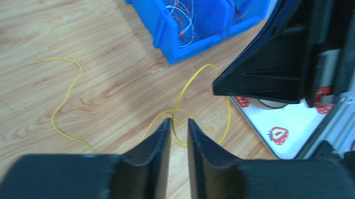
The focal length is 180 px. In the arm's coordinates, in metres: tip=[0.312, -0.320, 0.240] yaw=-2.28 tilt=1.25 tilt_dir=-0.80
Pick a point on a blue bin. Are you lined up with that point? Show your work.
Blue bin: pixel (164, 29)
Spot straight below the gripper: (147, 150)
Offset right in the image: about 0.006 m
Offset up in the image: about 0.223 m
Image right, in the arm's axes = (cos(yaw), sin(yaw)) = (cos(-2.28), sin(-2.28)) = (-0.651, -0.759)
Image up, in the arm's axes = (-sin(yaw), cos(yaw)) = (0.759, -0.651)
Move = offset right * image right + offset up * image up = 0.006 * (-0.651, -0.759) + 0.223 * (0.759, -0.651) = (0.165, -0.150) m
Target = tip + move = (0.312, -0.320) + (0.165, -0.150) = (0.477, -0.470) m
Distance to move = sqrt(0.165^2 + (-0.150)^2) = 0.223 m
Lined up (within 0.02 m)? 0.223 >= 0.02, so no
